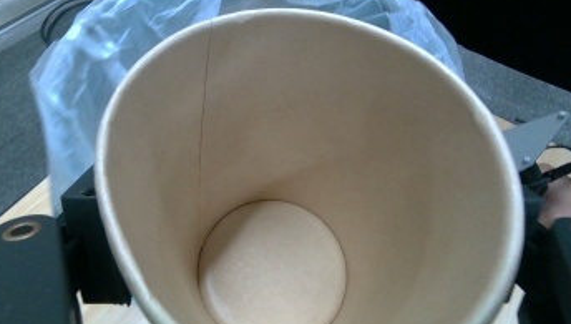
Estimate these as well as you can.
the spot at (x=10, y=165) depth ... 112.2cm.
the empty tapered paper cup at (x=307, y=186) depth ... 15.2cm.
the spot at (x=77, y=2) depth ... 158.1cm.
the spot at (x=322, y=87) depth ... 10.7cm.
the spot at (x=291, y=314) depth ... 13.3cm.
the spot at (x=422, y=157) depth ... 9.6cm.
